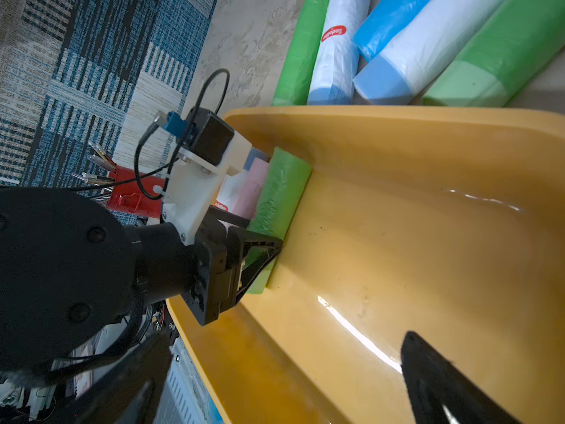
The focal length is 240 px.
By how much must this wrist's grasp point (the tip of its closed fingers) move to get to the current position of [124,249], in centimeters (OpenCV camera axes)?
(-6.9, -3.5, 0.7)

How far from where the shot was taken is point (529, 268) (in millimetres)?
144

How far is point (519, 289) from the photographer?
14.5 centimetres

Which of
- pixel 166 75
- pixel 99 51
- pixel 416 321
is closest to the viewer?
pixel 416 321

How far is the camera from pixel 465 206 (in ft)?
0.561

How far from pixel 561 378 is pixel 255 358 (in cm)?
22.9

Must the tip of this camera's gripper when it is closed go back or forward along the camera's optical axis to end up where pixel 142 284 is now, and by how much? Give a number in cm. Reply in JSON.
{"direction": "forward", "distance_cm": 6.8}

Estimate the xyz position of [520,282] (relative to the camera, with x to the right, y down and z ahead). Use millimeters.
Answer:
(147, 40, 145)

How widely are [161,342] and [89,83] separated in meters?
0.710

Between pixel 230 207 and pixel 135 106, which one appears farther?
pixel 135 106

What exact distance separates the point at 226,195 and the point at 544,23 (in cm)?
30.1

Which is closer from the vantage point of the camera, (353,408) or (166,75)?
(353,408)

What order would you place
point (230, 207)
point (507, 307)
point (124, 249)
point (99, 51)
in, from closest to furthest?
point (124, 249), point (507, 307), point (230, 207), point (99, 51)

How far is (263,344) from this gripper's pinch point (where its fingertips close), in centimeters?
19.6

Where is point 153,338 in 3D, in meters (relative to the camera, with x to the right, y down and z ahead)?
(-0.047, 0.043, 0.087)

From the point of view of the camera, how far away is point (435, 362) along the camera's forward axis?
0.077 m

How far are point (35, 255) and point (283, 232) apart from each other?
0.206m

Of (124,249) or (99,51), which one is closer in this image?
(124,249)

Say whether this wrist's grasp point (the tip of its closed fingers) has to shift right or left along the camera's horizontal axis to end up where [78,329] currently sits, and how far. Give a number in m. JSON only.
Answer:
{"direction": "left", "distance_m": 0.076}

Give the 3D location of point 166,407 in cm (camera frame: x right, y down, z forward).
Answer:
(-18.9, 29.7, 38.9)

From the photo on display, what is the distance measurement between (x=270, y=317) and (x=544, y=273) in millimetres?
233

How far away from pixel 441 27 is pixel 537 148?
0.119 m

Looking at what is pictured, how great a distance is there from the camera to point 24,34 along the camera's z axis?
482 millimetres

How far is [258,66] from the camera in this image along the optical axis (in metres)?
0.413

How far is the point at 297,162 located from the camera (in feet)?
0.825

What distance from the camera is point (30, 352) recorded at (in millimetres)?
79

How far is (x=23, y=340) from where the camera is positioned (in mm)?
78
